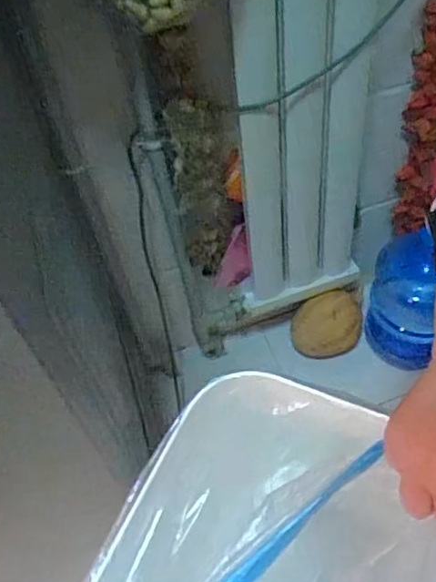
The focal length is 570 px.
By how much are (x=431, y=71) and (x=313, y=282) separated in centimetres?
50.6

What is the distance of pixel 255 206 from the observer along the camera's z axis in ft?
3.51

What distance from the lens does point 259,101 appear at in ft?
2.73

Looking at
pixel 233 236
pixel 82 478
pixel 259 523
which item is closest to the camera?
pixel 259 523

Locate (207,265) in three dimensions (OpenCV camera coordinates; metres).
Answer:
(-0.021, -0.054, 1.161)

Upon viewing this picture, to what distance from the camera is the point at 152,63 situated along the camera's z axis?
29.11 inches

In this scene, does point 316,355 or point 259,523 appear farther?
point 316,355

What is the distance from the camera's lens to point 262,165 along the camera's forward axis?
0.99 metres

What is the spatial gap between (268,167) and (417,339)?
53.6cm

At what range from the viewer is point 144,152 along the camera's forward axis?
878 millimetres

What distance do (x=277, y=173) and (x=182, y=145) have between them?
226 millimetres

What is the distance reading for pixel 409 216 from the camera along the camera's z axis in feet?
3.97

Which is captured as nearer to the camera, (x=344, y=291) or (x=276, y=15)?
(x=276, y=15)

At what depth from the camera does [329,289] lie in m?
1.27

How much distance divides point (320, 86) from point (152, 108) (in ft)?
0.87

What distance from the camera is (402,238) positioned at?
48.27 inches

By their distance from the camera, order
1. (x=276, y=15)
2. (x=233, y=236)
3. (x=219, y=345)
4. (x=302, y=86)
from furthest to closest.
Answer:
(x=219, y=345), (x=233, y=236), (x=302, y=86), (x=276, y=15)

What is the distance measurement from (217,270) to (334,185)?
293 mm

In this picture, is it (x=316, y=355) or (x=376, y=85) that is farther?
(x=316, y=355)

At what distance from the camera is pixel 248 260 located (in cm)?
120.9

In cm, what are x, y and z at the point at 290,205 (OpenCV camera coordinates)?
(14.4, -17.0, 110.3)

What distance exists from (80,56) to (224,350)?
2.715 feet

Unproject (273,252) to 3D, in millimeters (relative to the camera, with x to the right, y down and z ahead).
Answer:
(117, -81, 1175)
